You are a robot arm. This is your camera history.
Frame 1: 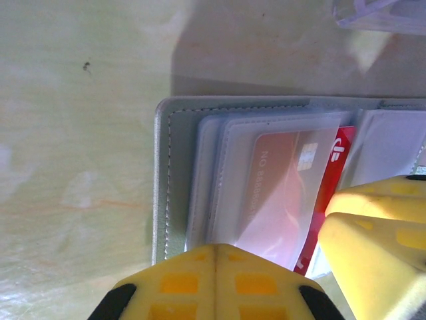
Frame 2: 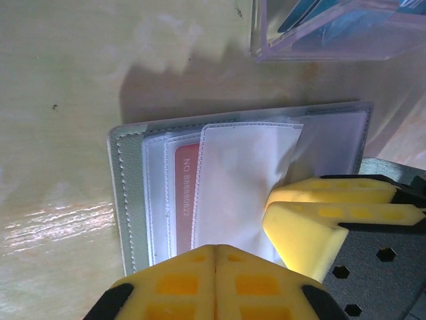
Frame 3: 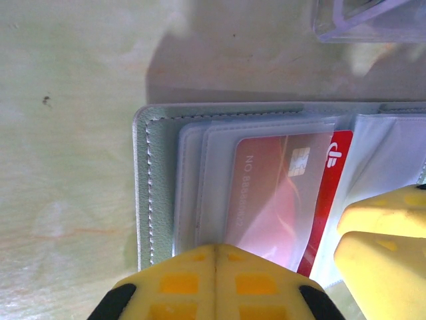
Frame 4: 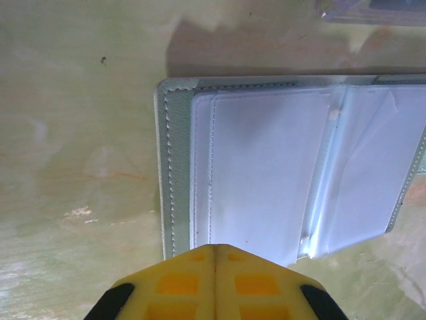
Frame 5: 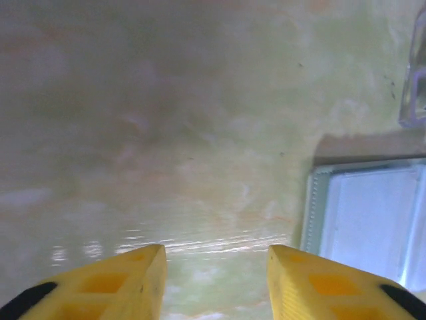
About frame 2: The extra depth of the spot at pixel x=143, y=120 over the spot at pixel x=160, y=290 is 3.8 cm.
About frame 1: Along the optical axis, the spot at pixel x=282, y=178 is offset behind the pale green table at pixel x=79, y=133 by 3.0 cm.
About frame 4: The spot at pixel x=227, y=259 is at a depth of 7.8 cm.
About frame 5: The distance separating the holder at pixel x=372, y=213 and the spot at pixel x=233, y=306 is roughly 10.4 cm.
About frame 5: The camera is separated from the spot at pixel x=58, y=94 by 11.2 cm.
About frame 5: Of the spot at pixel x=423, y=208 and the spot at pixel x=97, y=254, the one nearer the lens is the spot at pixel x=97, y=254.
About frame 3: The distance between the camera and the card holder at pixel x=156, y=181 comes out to 7.9 cm.
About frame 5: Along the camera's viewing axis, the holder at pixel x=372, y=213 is 16.1 cm out.
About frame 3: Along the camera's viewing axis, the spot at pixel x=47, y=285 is 8.0 cm out.
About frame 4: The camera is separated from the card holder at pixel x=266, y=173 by 11.2 cm.
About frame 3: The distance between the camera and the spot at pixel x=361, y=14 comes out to 7.8 cm.
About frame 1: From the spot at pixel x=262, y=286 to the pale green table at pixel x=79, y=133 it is 6.1 cm.
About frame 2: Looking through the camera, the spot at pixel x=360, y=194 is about 13.3 cm away.
